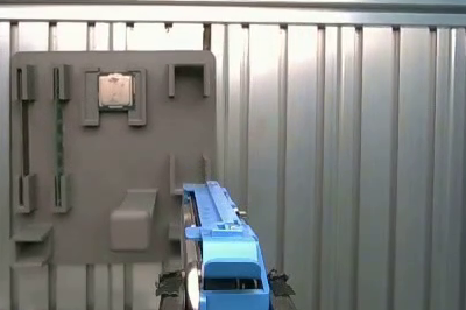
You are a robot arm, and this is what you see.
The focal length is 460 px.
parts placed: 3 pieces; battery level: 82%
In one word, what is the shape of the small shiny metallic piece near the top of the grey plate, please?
Square

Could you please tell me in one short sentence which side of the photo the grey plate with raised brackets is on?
The grey plate is on the left side of the photo.

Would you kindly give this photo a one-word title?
Workstation

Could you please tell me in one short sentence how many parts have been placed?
3 pieces have been placed.

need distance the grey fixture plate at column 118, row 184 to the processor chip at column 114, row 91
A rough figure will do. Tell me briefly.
Approximately 0.09m.

